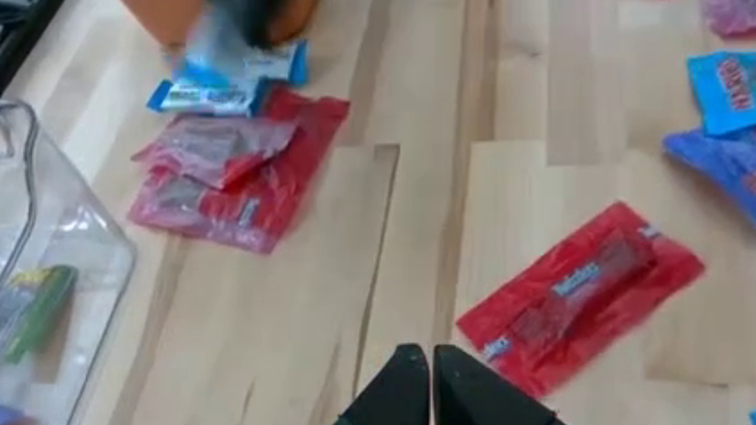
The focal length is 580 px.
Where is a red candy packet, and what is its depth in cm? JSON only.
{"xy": [599, 281], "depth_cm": 27.8}
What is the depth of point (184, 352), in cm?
31.7
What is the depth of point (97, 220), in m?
0.38
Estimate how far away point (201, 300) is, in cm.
33.3
